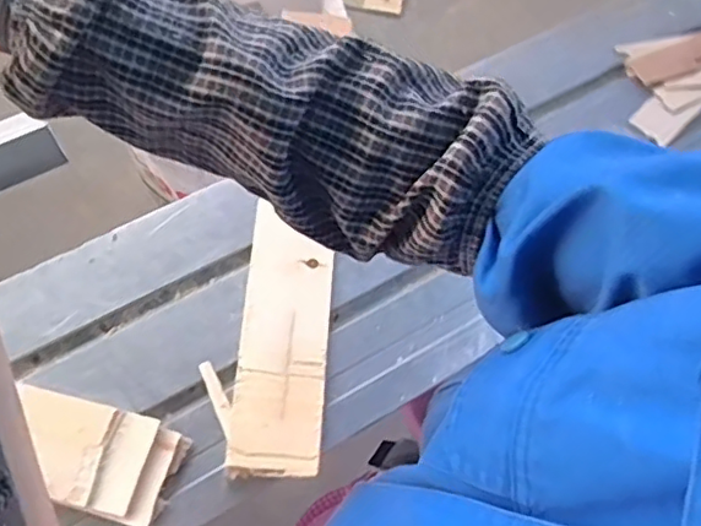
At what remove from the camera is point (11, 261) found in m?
1.240

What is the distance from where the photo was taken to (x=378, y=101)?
336mm

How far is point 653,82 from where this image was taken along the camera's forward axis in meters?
0.884

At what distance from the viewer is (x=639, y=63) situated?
87.8cm

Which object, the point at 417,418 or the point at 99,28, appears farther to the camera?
the point at 417,418

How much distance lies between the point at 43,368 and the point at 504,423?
54.5cm

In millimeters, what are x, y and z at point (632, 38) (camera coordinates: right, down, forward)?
(379, -301, 910)

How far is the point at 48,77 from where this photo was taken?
0.984 feet

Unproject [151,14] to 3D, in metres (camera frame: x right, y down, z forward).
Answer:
(-0.092, -0.115, 0.309)

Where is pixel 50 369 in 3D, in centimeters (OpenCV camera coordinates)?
(-29.6, 10.5, 67.5)

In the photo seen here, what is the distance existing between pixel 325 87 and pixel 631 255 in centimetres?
16.4

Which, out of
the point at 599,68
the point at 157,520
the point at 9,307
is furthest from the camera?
the point at 599,68

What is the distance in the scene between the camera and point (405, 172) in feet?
1.143

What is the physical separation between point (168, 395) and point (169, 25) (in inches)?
17.77

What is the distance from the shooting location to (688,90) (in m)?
0.882

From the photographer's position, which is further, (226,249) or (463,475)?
(226,249)

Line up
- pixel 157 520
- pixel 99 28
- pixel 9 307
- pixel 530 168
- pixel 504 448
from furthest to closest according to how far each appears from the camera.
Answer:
pixel 9 307
pixel 157 520
pixel 530 168
pixel 99 28
pixel 504 448

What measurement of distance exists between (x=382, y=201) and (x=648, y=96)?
0.644 metres

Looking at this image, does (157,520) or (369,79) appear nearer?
(369,79)

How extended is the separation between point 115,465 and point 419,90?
0.467 metres

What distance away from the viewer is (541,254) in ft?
1.052

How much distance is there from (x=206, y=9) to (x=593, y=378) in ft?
0.774

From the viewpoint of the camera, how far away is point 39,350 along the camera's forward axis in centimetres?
68.7
